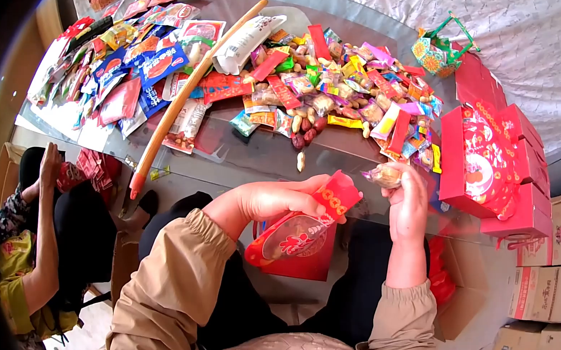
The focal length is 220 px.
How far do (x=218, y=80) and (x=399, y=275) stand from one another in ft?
1.717

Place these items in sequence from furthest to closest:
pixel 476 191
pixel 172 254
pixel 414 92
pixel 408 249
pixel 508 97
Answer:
pixel 508 97
pixel 414 92
pixel 476 191
pixel 408 249
pixel 172 254

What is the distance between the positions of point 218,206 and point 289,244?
0.118 m

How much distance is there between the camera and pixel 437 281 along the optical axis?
2.244ft

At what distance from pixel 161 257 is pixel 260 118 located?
305 millimetres

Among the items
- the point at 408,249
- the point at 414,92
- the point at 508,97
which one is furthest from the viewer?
the point at 508,97

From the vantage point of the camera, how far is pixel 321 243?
0.596 meters

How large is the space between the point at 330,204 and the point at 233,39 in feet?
1.317

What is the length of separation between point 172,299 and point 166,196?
2.441ft

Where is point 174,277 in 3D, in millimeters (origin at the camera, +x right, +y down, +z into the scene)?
(-139, 123, 236)

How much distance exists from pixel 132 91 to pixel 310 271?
654mm

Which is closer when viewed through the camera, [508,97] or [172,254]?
[172,254]

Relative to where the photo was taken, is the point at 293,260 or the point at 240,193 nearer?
the point at 240,193

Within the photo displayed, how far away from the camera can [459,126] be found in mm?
418

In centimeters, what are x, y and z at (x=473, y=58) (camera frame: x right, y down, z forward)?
(84.2, -58.2, 62.1)

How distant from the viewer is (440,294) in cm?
68.4

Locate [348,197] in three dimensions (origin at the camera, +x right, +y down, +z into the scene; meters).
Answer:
(0.088, 0.029, 0.277)

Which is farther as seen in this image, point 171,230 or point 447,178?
point 447,178

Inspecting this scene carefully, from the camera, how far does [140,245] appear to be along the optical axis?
31.6cm

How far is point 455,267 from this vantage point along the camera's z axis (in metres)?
0.668

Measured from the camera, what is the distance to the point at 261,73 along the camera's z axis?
434mm

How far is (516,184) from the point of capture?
0.344 m

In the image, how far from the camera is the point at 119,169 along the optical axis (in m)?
0.748
